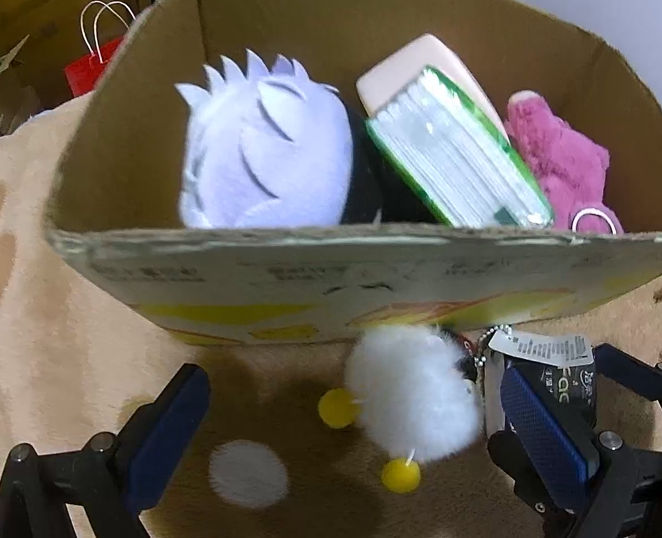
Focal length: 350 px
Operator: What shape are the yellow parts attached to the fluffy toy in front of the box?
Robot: They are round, like little balls.
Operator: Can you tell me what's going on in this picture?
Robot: An open cardboard box holding a spiky-haired lilac plush, a tissue pack with green edging, a pale object and a pink furry toy sits on a soft tan and brown blanket. In front of it, a fluffy white toy and a dark packet with a white tag lie between the two black and blue gripper fingers.
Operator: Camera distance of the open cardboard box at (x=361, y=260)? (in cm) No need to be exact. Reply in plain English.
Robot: Maybe 6 centimetres.
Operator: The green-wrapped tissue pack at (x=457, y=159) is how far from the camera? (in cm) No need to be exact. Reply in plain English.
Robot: 8 centimetres.
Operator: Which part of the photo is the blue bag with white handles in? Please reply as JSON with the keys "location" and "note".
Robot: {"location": "top left, in the background", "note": "The bag with white handles is red, not blue."}
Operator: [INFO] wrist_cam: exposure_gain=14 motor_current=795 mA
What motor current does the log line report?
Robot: 795 mA
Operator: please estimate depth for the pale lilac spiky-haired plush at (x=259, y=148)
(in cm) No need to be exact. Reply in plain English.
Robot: 8 centimetres, roughly.
